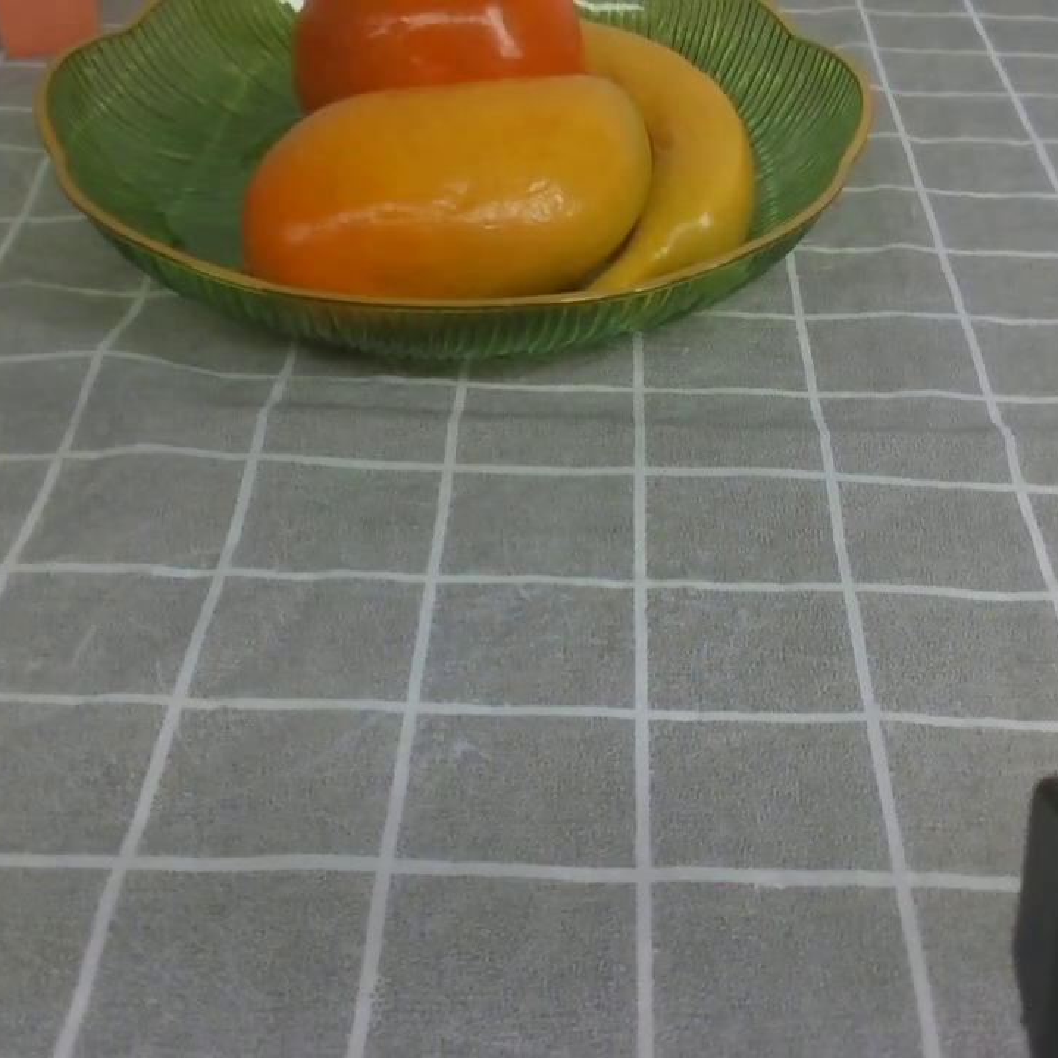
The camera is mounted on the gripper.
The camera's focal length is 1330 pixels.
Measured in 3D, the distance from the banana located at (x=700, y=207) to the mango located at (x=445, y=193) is 0.077 metres.
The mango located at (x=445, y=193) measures 0.058 metres across.
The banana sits 0.370 metres from the camera.
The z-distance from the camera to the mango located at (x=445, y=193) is 0.330 metres.
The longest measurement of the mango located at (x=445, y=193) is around 0.108 metres.
